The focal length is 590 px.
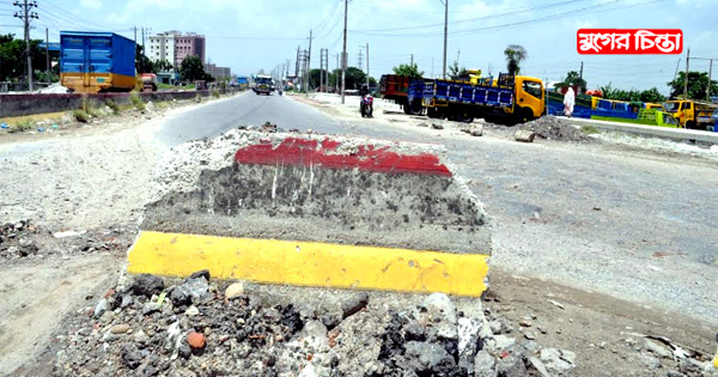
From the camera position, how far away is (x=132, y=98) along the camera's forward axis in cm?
2383

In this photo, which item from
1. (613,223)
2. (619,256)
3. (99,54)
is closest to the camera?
(619,256)

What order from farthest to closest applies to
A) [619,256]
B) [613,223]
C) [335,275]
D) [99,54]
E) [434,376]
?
[99,54], [613,223], [619,256], [335,275], [434,376]

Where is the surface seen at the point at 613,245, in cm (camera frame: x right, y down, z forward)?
(283, 64, 654)

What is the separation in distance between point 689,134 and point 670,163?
5.82m

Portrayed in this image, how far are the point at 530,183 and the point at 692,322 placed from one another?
18.5 ft

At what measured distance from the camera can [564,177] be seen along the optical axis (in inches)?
424

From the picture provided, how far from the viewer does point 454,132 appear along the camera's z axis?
22.1m

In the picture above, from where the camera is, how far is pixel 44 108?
16062 mm

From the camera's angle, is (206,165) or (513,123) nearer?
(206,165)

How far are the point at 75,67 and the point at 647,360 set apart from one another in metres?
26.5

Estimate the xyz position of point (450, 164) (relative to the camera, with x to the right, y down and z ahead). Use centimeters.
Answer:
(63, -17, 408)

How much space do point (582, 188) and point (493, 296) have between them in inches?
244

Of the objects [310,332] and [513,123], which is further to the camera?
[513,123]

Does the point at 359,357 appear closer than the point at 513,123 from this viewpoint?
Yes

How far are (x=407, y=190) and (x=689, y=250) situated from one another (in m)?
4.25

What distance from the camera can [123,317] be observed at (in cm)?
346

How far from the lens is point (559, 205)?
27.4 ft

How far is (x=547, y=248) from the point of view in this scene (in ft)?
20.3

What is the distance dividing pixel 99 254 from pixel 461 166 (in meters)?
7.49

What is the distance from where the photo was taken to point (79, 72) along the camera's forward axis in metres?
25.2

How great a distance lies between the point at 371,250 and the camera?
3.91m

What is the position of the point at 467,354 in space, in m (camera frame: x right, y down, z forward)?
(0.59, 0.90, 3.18)
